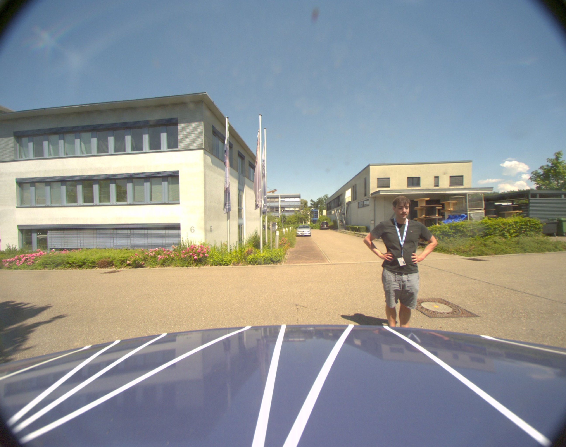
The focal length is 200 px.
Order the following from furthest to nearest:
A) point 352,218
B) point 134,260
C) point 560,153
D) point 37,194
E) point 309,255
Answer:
point 352,218 > point 560,153 > point 37,194 > point 309,255 > point 134,260

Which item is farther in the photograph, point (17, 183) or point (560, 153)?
point (560, 153)

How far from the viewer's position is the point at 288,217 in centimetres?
5086

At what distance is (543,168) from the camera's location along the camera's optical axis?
21.0 metres

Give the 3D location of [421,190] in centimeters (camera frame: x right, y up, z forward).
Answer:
(1588, 406, 2301)

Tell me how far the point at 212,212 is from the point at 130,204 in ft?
17.2

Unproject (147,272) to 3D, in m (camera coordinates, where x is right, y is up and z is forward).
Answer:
(-5.55, -1.91, 8.08)

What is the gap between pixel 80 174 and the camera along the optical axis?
12992 mm

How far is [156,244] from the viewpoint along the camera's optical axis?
1251 centimetres

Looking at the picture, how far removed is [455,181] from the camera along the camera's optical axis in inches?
1005

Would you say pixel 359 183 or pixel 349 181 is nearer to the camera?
pixel 359 183

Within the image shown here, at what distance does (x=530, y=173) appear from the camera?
2163 cm

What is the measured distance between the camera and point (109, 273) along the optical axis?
27.1 feet

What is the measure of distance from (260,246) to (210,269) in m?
2.26

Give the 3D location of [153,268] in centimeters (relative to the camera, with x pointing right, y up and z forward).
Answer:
(-556, -181, 849)

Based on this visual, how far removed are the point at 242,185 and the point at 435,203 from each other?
24.9 metres

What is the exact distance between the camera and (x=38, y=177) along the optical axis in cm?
1347

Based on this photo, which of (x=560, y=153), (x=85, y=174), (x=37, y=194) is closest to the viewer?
(x=85, y=174)

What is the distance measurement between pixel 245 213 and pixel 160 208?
814 centimetres

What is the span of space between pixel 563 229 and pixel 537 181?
35.5 ft

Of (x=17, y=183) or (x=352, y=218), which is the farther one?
(x=352, y=218)

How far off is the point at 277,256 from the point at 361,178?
2635cm

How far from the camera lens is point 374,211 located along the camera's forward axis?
86.7ft
